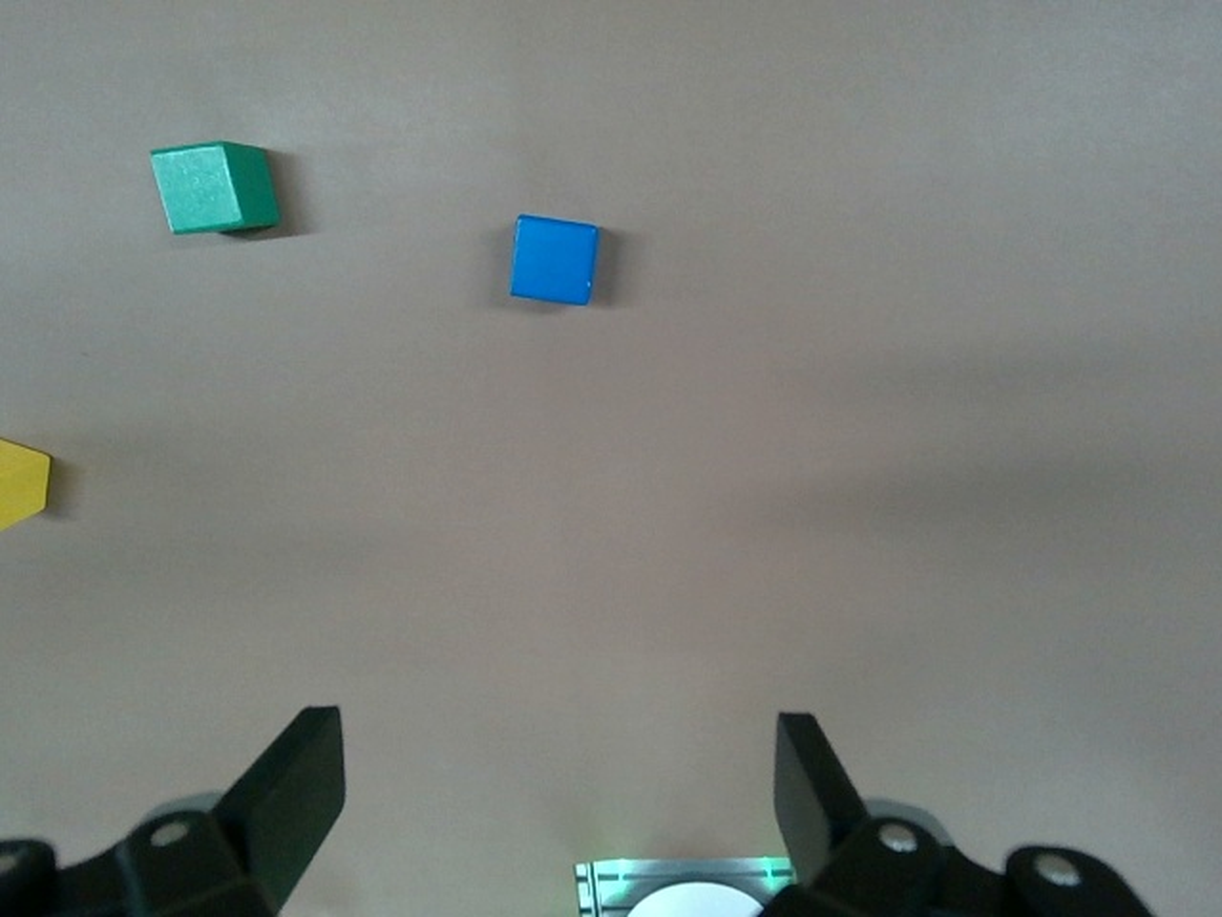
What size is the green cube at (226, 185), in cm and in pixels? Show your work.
Physical span: about 6.4 cm
Opposite edges: (162, 194), (269, 180)
Span in pixels = sqrt((269 - 162)^2 + (194 - 180)^2) = 108 px
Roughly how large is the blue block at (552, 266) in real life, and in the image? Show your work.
Physical span: about 5.0 cm
Opposite edges: (548, 301), (559, 219)
Span in pixels = sqrt((559 - 548)^2 + (301 - 219)^2) = 83 px
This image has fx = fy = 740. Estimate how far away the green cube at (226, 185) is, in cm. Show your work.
Depth = focal length * physical span / span in pixels = 740 * 6.4 / 108 = 43.9 cm
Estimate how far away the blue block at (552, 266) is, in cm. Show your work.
Depth = focal length * physical span / span in pixels = 740 * 5.0 / 83 = 44.6 cm
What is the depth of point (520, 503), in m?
0.56
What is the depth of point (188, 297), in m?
0.52
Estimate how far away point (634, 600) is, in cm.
58.1
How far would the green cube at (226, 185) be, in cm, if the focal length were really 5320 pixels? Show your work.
Depth = focal length * physical span / span in pixels = 5320 * 6.4 / 108 = 315.3 cm
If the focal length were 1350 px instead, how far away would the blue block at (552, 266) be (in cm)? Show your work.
Depth = focal length * physical span / span in pixels = 1350 * 5.0 / 83 = 81.3 cm
